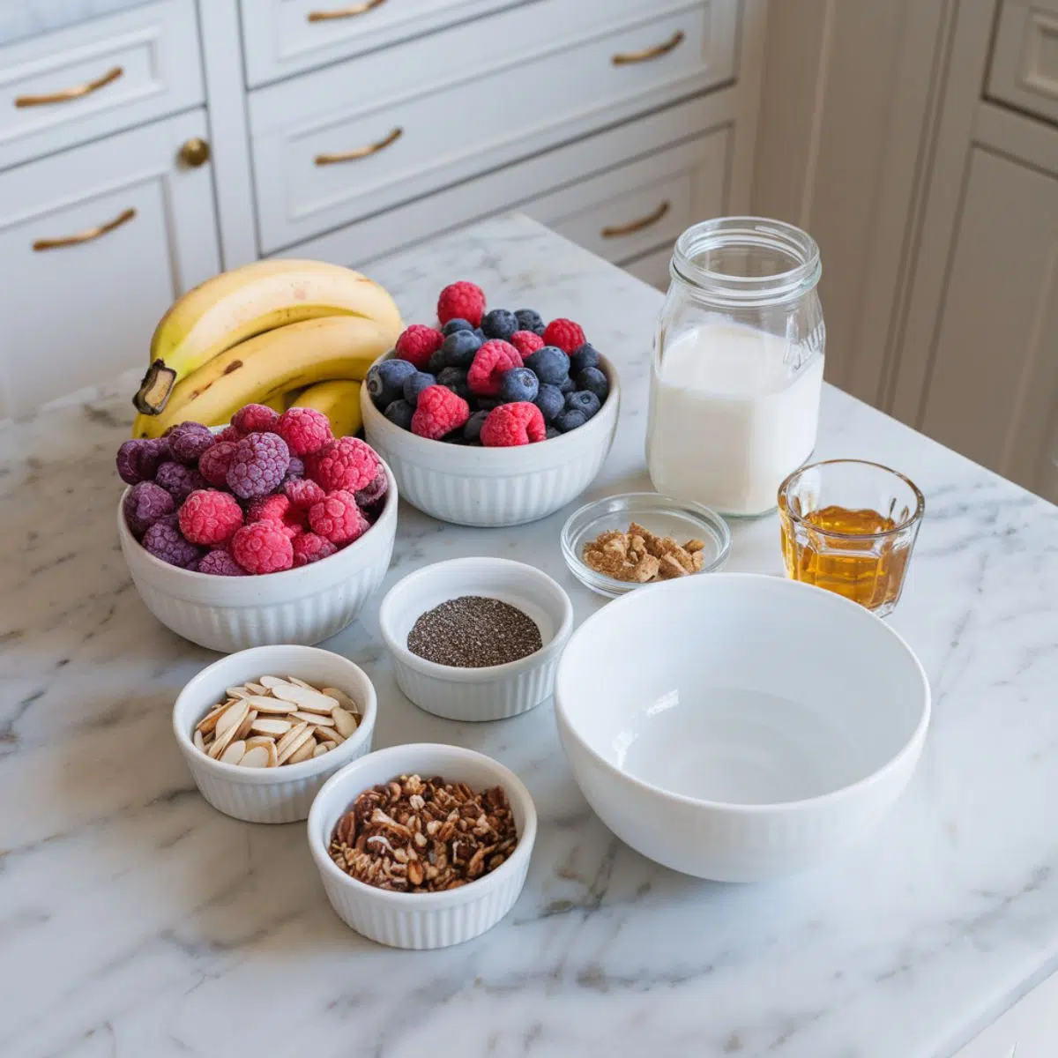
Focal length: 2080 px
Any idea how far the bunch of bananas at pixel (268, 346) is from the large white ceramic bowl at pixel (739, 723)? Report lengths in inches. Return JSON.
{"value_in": 12.9}
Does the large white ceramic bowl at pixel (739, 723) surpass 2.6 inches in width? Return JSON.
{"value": true}
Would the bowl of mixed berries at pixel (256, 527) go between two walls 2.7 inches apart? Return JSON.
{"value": false}
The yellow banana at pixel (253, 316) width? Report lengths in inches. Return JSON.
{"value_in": 1.4}
